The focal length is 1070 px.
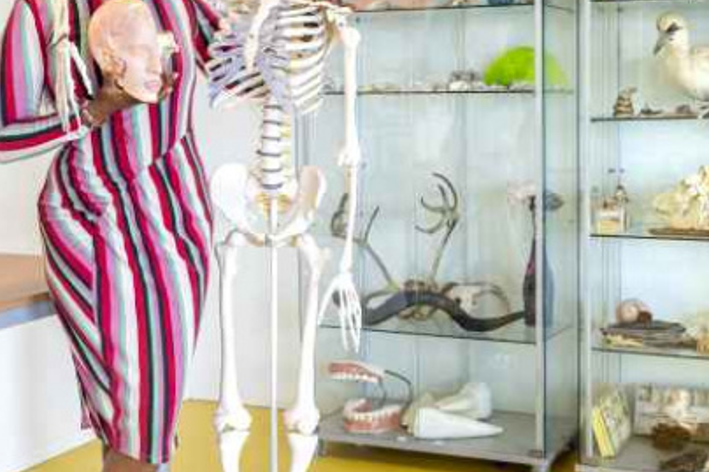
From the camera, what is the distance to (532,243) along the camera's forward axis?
3.74 meters

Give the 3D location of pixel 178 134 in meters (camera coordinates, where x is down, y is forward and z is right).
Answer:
(-0.25, 2.62, -0.42)

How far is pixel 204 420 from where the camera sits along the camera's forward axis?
15.1ft

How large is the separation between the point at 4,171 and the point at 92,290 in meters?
1.51

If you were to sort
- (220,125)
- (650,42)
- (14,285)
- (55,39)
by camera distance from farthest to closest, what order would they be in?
1. (220,125)
2. (650,42)
3. (14,285)
4. (55,39)

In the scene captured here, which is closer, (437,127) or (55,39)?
(55,39)

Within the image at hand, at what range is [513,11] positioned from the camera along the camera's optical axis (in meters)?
3.72

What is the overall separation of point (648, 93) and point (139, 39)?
2.01 m

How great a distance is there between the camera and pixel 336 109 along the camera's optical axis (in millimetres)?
3982

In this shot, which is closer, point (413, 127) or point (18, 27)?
point (18, 27)

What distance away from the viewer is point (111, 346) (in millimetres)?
2585

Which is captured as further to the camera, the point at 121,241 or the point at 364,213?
the point at 364,213

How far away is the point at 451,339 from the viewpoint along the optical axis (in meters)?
3.97

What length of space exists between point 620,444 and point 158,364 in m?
1.82

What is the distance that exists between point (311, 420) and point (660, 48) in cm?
181

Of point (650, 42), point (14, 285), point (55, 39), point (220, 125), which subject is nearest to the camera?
point (55, 39)

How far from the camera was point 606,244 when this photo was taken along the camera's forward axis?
3.73m

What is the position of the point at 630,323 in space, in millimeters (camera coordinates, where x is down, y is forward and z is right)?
(309, 3696, 976)

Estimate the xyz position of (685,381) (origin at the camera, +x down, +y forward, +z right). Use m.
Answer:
(0.53, 3.80, 1.20)

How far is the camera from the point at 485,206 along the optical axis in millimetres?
3816

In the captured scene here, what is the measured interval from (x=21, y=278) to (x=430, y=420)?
1.56 metres

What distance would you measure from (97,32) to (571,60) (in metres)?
1.96

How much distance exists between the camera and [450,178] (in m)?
3.85
